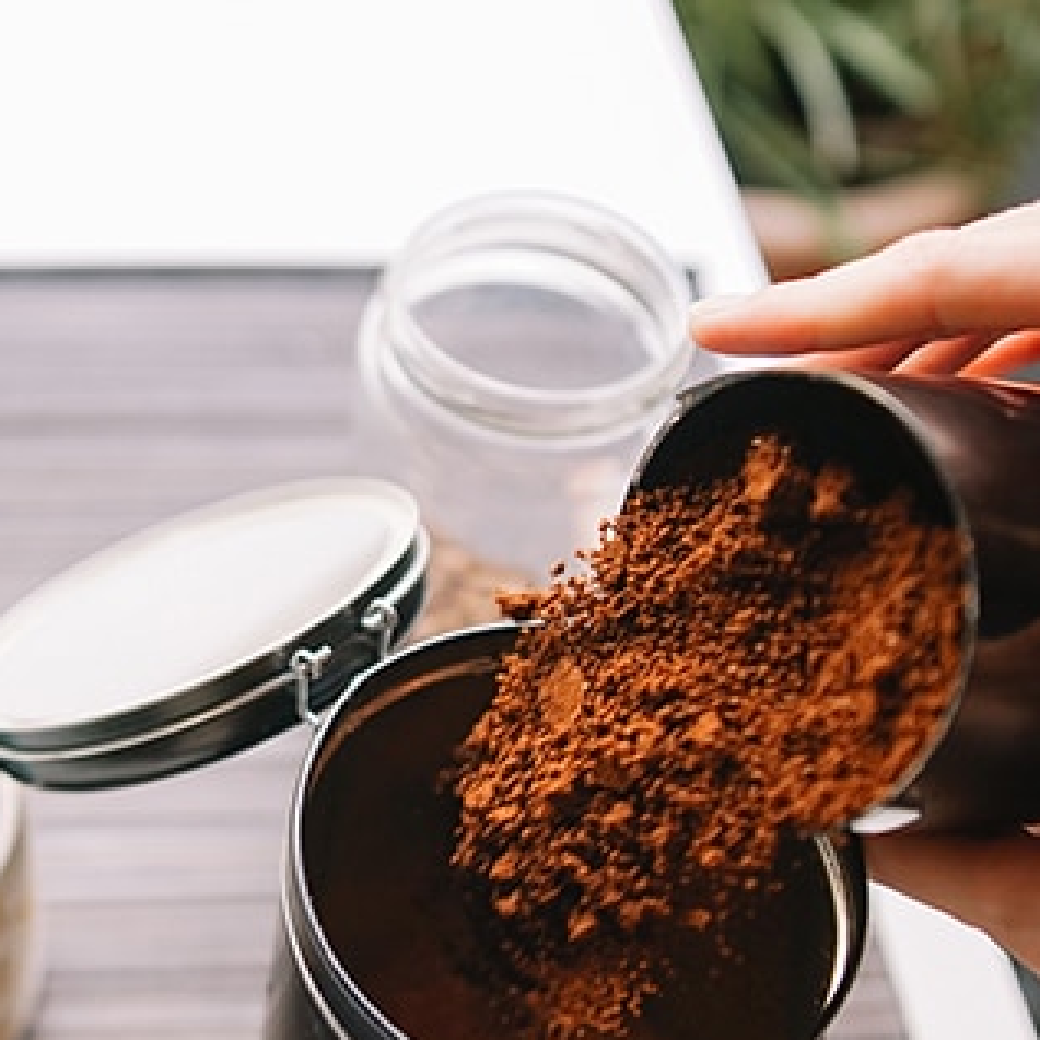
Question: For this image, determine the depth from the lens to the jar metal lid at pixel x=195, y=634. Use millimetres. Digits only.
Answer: 577

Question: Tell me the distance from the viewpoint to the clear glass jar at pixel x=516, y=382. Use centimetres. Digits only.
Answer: 74.0

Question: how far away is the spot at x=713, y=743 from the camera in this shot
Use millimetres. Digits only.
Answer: 494

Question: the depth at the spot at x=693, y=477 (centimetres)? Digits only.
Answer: 50.8

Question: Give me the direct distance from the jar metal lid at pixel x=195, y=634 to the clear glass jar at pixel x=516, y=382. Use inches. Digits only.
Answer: 7.7

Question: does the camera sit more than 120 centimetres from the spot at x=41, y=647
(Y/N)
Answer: N

